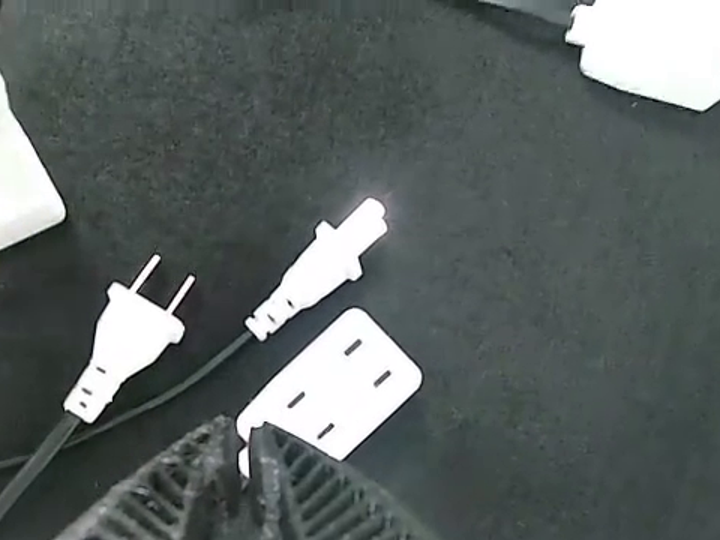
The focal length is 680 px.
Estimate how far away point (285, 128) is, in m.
0.221
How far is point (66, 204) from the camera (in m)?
0.211
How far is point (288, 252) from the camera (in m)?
0.214
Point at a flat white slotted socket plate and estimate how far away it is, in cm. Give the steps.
Location: (335, 377)
Endpoints: (292, 362), (365, 437)
Span in pixels = sqrt((365 - 292)^2 + (437 - 362)^2) = 105 px
Real span: about 2.9 cm
Depth = focal length * real span / span in pixels = 680 * 2.9 / 105 = 18.8 cm
